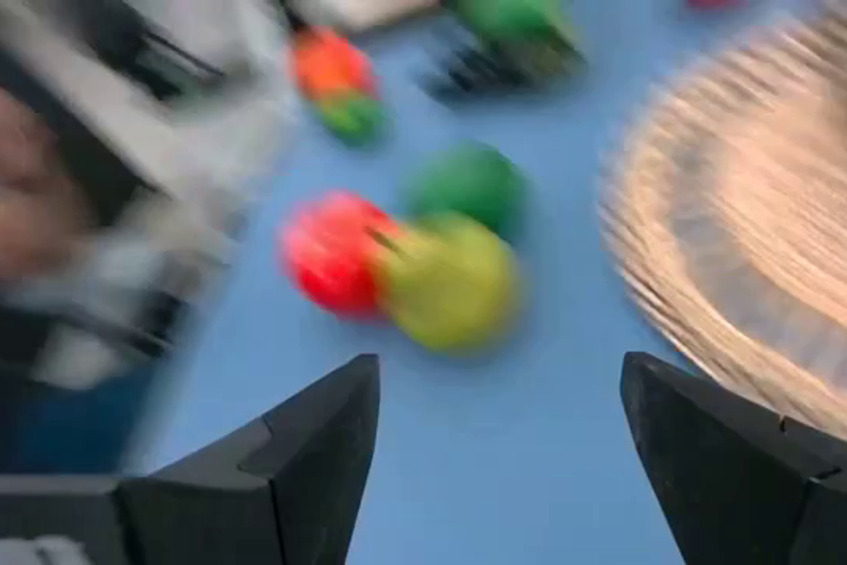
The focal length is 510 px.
Lining my fingers up with the apple at (x=446, y=266) takes a sideways move of 1.3 cm to the left.
Along where the gripper points, the separation between its tips and the apple at (x=446, y=266) is 15.3 cm.
